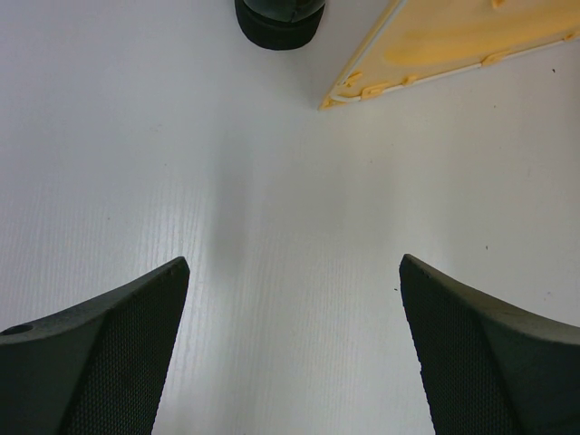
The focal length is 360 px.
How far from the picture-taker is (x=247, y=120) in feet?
0.99

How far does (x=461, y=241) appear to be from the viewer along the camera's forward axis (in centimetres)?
33.4

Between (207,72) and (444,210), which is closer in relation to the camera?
(207,72)

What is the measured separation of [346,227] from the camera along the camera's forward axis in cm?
31.5

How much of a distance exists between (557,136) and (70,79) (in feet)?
1.48

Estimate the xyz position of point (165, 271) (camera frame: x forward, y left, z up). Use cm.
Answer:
(12.4, 4.5, -1.8)

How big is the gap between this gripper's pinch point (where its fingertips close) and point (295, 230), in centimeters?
15.8

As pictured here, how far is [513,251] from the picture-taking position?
0.34 meters

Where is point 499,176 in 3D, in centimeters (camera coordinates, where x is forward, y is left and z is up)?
(34.3, -19.9, 4.2)

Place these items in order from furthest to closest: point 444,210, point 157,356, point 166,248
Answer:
1. point 444,210
2. point 166,248
3. point 157,356

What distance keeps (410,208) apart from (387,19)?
0.19 metres

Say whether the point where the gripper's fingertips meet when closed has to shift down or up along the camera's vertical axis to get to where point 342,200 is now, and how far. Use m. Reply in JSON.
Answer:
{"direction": "up", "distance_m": 0.035}

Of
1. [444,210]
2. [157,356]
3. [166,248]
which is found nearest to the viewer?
[157,356]

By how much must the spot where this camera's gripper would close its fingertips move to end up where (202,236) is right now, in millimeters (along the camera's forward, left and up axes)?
(144, 75, 4)

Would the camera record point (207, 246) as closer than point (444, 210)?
Yes

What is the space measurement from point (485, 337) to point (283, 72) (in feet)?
0.92

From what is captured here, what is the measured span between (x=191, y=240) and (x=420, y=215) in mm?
206

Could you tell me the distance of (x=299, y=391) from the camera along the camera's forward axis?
305 millimetres

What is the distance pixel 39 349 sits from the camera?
0.210 feet

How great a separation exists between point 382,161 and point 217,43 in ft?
0.58

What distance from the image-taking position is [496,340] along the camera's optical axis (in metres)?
0.08

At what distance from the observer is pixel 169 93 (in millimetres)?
292

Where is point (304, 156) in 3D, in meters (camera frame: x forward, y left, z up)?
(0.310, -0.008, 0.055)

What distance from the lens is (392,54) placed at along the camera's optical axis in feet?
0.79

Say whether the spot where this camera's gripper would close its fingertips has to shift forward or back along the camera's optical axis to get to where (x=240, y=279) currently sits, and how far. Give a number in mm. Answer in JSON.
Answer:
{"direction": "forward", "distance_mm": 149}

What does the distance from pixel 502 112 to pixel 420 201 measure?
4.94 inches

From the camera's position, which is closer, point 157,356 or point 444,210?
point 157,356
